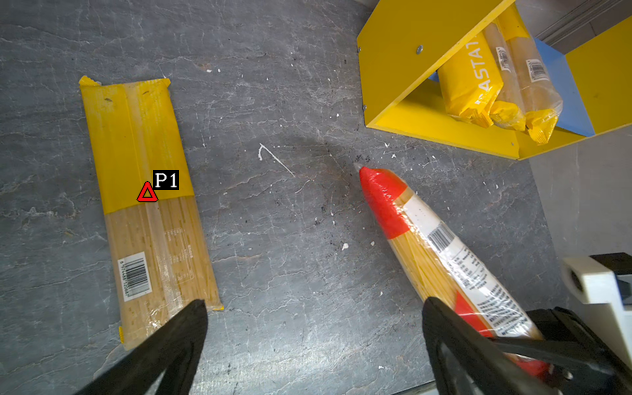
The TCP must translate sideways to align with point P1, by 18 centimeters to the left.
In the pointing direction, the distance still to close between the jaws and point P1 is 15 centimeters.
